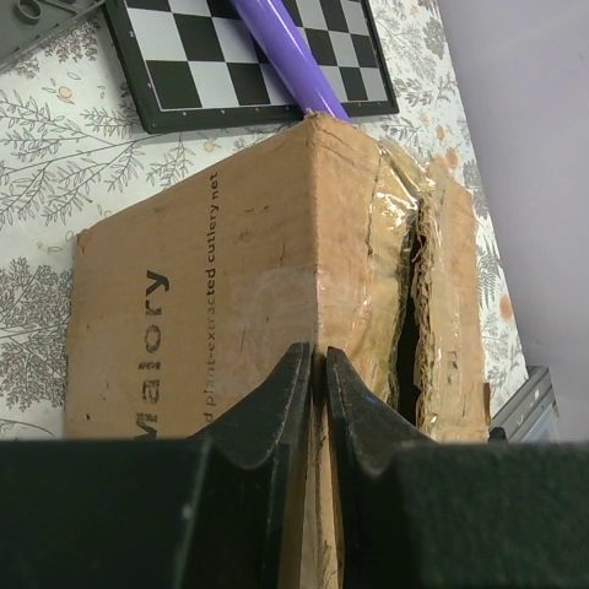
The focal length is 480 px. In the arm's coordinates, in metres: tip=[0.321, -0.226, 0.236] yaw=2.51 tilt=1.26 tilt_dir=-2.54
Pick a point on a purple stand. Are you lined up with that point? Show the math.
Purple stand: at (268, 21)
Where the gripper would land if it went straight down: (235, 366)
Offset right in the image ≈ 0.087 m
Offset up in the image ≈ 0.283 m
Image right, in the arm's axes = (cos(yaw), sin(yaw)) = (cos(2.51), sin(2.51)) = (-0.807, 0.590)
Image up, in the arm's axes = (-sin(yaw), cos(yaw)) = (-0.590, -0.807)
Move = offset right × image right + offset up × image up = 0.087 × (-0.807, 0.590) + 0.283 × (-0.590, -0.807) = (-0.237, -0.177) m
Target = tip + move = (0.321, -0.226) + (-0.237, -0.177) = (0.084, -0.403) m
Length of the move = √((-0.237)² + (-0.177)²) = 0.296 m
Lined up (within 0.02 m)? 0.296 ≥ 0.02, so no
